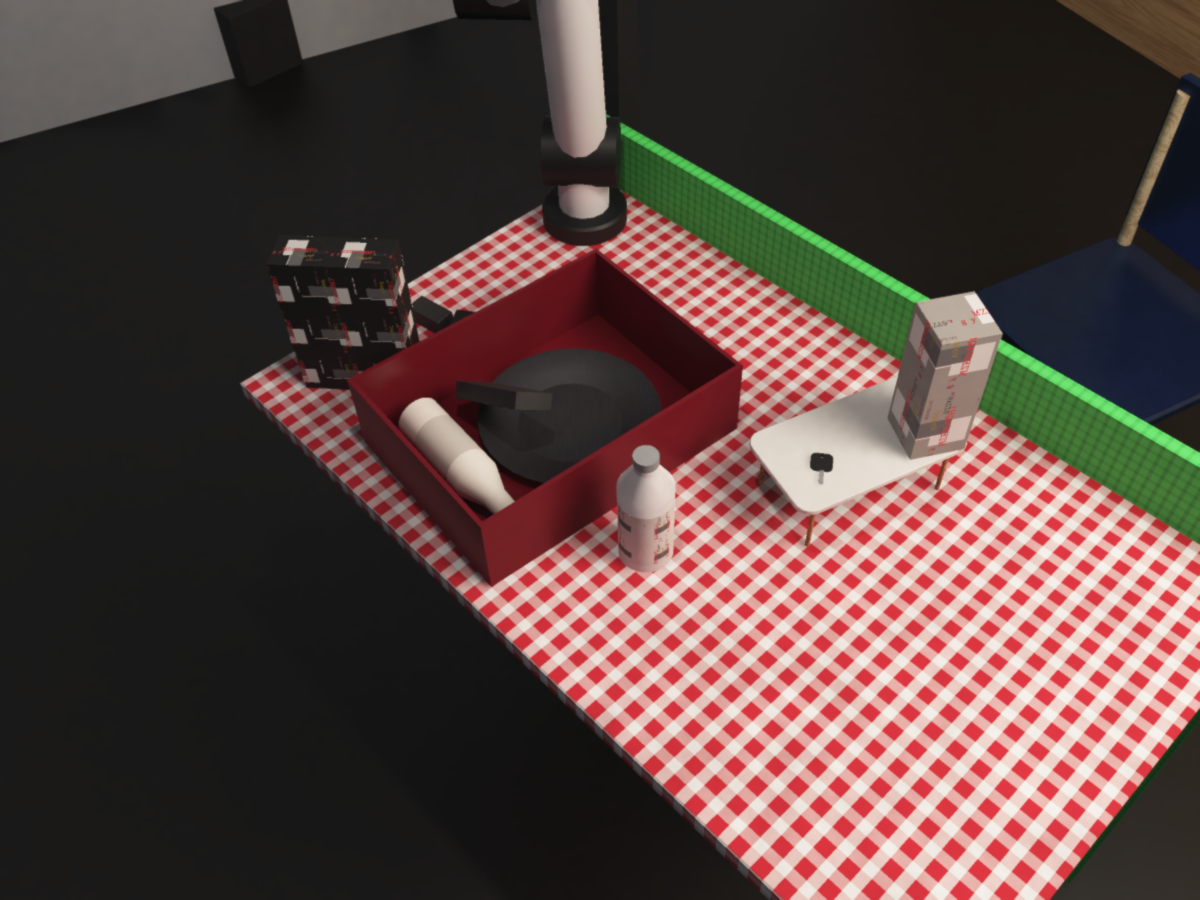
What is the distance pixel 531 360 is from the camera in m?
1.581

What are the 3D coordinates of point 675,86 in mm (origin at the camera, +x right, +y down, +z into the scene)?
(247, -1190, 3709)

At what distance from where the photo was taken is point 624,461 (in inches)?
54.49

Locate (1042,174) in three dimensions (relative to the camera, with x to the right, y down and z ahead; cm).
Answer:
(130.7, -81.4, 334.7)

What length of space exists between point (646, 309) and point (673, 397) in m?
0.126

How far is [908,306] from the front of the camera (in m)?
1.519

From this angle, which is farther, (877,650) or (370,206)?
(370,206)

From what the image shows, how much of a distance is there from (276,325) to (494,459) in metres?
1.722

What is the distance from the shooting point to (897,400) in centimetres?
136.1

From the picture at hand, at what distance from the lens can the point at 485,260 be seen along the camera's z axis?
175.9 cm

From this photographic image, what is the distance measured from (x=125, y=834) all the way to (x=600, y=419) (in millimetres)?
1310

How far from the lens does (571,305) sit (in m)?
1.615

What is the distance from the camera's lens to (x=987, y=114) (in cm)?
355.5

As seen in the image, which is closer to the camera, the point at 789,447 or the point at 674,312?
the point at 789,447

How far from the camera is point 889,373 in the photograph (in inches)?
62.05

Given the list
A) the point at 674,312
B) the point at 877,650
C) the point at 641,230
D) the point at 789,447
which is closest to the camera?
the point at 877,650

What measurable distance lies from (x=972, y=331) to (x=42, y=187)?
10.270 ft
